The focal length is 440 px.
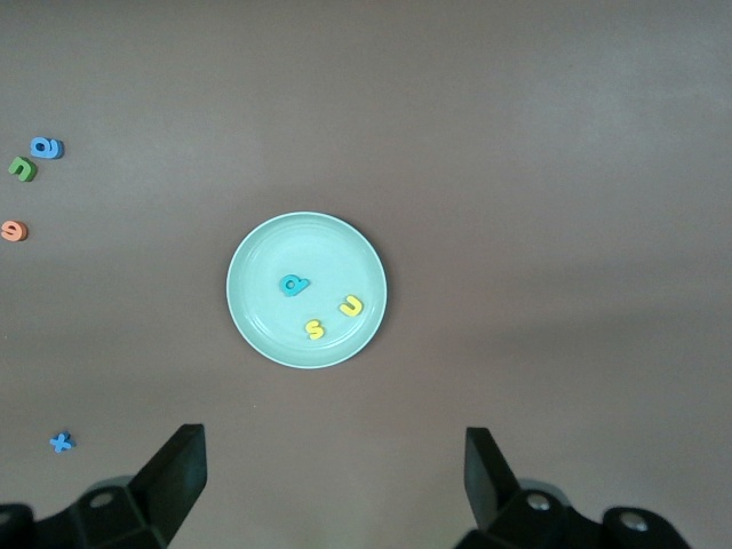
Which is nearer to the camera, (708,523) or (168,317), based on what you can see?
(168,317)

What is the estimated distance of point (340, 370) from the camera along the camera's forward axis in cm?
59.4

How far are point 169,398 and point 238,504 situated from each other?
7.33 inches

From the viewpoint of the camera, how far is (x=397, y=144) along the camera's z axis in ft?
1.77

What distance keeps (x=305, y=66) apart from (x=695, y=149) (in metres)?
0.48

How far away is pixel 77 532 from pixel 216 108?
0.52 meters

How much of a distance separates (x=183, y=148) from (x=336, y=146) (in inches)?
7.46

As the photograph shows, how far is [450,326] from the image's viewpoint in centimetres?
58.0

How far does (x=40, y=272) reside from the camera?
575 mm

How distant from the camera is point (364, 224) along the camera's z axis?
558 millimetres

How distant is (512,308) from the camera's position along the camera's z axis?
0.57m

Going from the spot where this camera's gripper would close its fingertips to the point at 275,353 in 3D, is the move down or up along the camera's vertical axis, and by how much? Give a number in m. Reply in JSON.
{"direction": "down", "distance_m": 0.041}

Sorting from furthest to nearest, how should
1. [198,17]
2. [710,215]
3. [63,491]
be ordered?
[63,491] > [710,215] > [198,17]

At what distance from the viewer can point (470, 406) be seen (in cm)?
60.1

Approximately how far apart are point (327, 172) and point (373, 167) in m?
0.06

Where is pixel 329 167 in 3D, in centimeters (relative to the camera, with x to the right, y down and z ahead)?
(-4.8, -13.4, 54.5)

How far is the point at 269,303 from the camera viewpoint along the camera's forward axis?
0.57 meters

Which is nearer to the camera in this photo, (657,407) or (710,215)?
(710,215)

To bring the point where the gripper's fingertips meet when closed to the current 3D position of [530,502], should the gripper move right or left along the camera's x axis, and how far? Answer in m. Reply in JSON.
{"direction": "right", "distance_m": 0.049}

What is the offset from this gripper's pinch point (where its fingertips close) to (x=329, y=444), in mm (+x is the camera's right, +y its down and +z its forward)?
(-44, 174, 451)

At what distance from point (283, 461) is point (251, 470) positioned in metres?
0.05

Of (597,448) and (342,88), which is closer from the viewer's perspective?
(342,88)

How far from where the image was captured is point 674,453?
1.998ft

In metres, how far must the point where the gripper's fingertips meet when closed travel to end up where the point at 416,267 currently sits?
0.42

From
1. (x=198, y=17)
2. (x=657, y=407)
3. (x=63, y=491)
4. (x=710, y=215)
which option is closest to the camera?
(x=198, y=17)

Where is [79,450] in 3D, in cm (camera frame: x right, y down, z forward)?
(-41.2, 24.7, 62.3)

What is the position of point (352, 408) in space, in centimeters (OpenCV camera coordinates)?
(-2.2, 18.1, 60.5)
